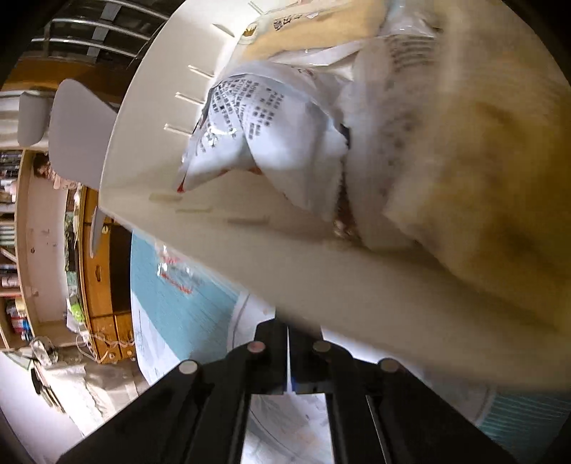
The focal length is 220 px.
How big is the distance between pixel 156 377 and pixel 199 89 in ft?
1.372

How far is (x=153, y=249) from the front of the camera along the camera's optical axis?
0.731 feet

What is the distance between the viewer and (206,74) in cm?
17.4

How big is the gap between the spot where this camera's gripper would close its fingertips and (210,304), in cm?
6.6

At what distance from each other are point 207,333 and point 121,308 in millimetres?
1182

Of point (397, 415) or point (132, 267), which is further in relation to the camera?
point (132, 267)

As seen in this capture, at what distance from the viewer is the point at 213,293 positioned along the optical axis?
0.506 feet

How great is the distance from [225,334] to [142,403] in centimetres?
10.9

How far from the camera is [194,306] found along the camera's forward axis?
6.75 inches

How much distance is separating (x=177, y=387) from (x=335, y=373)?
0.051m

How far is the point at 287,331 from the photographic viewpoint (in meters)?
0.088

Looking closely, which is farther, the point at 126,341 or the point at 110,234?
the point at 126,341

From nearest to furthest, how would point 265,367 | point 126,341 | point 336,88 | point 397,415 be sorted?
point 397,415 → point 265,367 → point 336,88 → point 126,341

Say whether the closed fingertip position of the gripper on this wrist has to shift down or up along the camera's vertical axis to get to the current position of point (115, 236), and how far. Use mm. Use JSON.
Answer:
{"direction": "up", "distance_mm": 88}

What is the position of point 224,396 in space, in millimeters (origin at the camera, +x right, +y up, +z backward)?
(-18, -44, -51)

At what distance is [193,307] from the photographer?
172 millimetres

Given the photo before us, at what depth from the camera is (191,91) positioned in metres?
0.171

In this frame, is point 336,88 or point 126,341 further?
point 126,341

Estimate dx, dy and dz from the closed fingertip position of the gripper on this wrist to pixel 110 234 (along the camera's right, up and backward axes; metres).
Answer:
(-0.851, 0.090, -0.671)

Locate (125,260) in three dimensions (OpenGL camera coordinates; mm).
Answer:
(-1015, -89, -1102)

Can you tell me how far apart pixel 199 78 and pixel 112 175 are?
138 millimetres

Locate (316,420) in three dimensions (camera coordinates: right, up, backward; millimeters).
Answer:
(19, -112, -106)

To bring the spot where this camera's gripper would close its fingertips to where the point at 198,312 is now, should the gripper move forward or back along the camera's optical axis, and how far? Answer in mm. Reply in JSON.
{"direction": "forward", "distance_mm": 39}

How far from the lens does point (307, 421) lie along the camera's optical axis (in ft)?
0.361

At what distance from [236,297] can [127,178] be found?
14.1 cm

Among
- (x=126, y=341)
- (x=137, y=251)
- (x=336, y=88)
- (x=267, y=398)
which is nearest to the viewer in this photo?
(x=336, y=88)

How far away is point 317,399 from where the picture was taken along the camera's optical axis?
0.348ft
